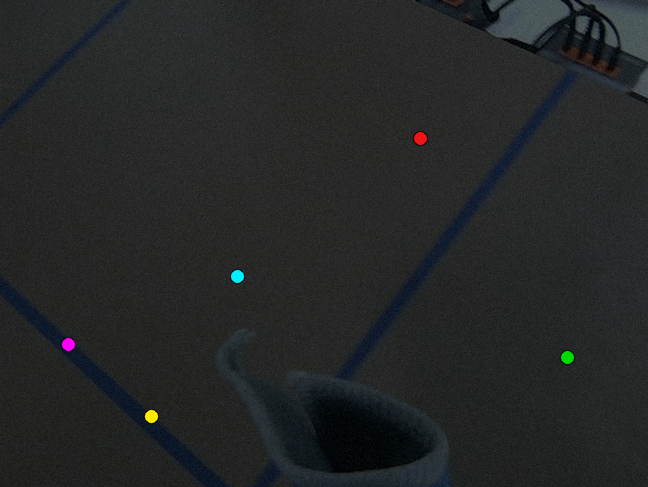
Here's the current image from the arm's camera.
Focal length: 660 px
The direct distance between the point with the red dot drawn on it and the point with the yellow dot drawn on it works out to 281 mm.
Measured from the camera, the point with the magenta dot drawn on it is 494 mm away.
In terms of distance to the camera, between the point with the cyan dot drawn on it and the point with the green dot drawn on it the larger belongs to the point with the cyan dot drawn on it.
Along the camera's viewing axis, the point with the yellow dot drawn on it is 457 mm out.
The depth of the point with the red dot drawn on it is 508 mm.
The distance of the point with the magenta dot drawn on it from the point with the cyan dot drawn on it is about 132 mm.
